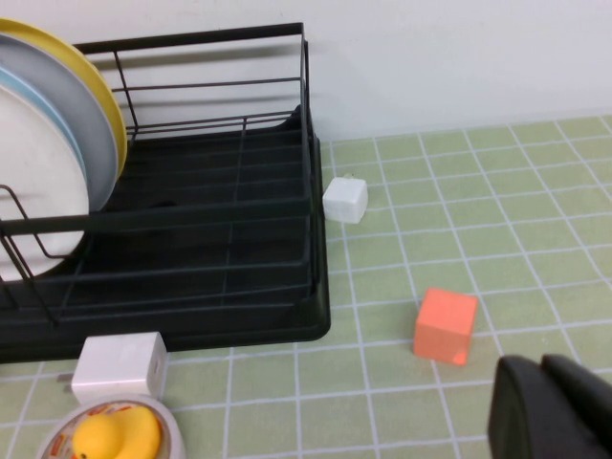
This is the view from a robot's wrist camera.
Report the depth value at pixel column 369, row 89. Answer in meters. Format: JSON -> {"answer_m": 0.691}
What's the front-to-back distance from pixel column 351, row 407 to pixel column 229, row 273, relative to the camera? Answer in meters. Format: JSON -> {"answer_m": 0.064}
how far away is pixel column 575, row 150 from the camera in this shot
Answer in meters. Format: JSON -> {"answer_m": 0.665}
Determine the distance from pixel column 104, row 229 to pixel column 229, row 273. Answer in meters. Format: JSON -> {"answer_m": 0.133}
